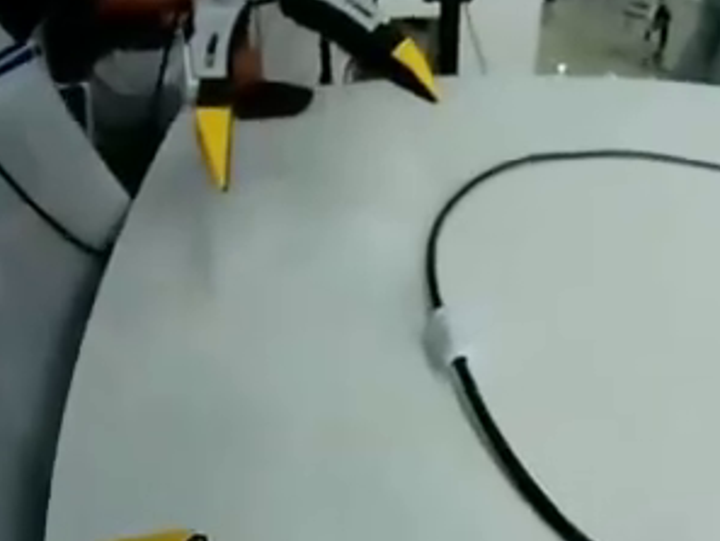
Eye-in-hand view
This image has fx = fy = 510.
Prompt: What's the additional depth of the point at (454,95) compared with the point at (107,207)? (Unit: metres)
Response: 0.19m.

Prompt: From the camera's point of view, is the point at (294,168) or the point at (369,481) farther away?
Response: The point at (294,168).

Prompt: I want to know how far the point at (369,394) is from the camera. (Unit: metres)
Response: 0.25m.

Prompt: What's the z-distance of the point at (667,265) from the camera? (Unit: metres)
Response: 0.31m.

Prompt: Between the point at (667,265) and the point at (107,207), how far is it? (Unit: metres)
Response: 0.45m.

Prompt: How far is the point at (294,168) to the point at (454,95)? (Unit: metres)
Response: 0.26m.

